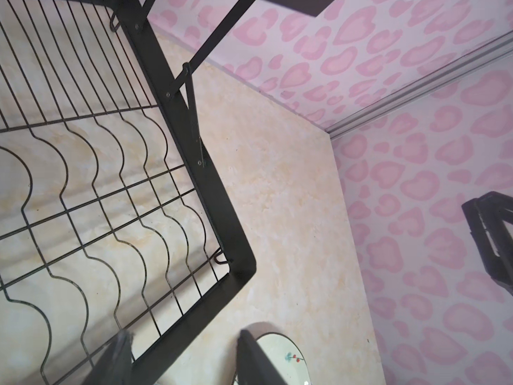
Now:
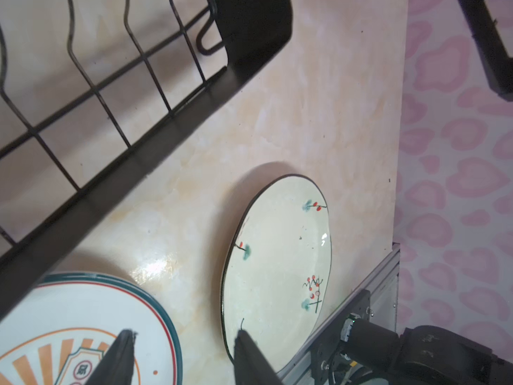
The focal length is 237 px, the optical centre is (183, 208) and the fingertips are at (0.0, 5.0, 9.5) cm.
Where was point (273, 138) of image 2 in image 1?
[259, 306]
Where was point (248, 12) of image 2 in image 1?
[237, 254]
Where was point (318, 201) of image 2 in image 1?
[296, 354]
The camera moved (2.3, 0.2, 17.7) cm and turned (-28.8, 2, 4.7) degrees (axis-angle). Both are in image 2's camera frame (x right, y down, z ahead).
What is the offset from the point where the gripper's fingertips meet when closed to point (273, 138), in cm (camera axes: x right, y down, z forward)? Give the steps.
Match in image 1: (259, 306)
Lens distortion: small, but non-square pixels can throw off triangulation
Estimated depth ≈ 24.9 cm
Right of the camera ≈ 9.5 cm
Down from the camera ≈ -6.8 cm
Offset = (right, down, depth) - fingertips = (9.5, -6.8, 24.9) - (0.0, 5.0, 9.5) = (9.5, -11.8, 15.4) cm
Between the fingers? no
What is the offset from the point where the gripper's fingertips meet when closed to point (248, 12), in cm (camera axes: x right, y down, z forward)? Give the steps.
Match in image 1: (237, 254)
Lens distortion: small, but non-square pixels can throw off triangulation
Estimated depth ≈ 14.6 cm
Right of the camera ≈ 4.0 cm
Down from the camera ≈ -11.3 cm
Offset = (right, down, depth) - fingertips = (4.0, -11.3, 14.6) - (0.0, 5.0, 9.5) = (4.0, -16.3, 5.1) cm
Between the fingers? no
